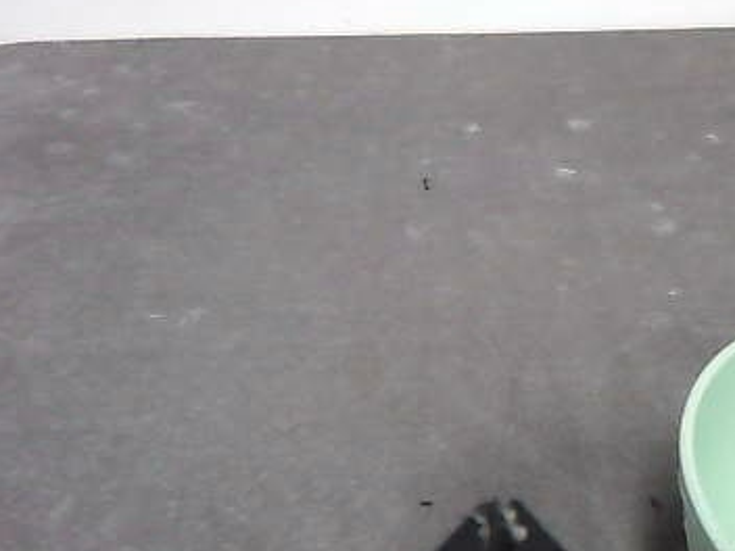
- If I'm looking through this camera, how far away is pixel (101, 297)?
A) 23.9 centimetres
B) 13.2 centimetres
C) 7.2 centimetres
D) 43.5 centimetres
- D
- Can you tell me which is farther away, pixel (161, 420) or pixel (320, 255)?
A) pixel (161, 420)
B) pixel (320, 255)
- B
- Let me know the depth of pixel (353, 251).
A) 45.6 centimetres
B) 24.3 centimetres
- A
- Which is the closer of the two, pixel (324, 211) or pixel (180, 364)?
A) pixel (180, 364)
B) pixel (324, 211)
- A
- Could you estimate how far pixel (72, 372) is from the camera?
A) 79.2 centimetres
B) 55.2 centimetres
C) 26.9 centimetres
D) 38.5 centimetres
- D
- Pixel (180, 364) to pixel (101, 297), how far?
A) 7.1 centimetres
B) 13.8 centimetres
- A
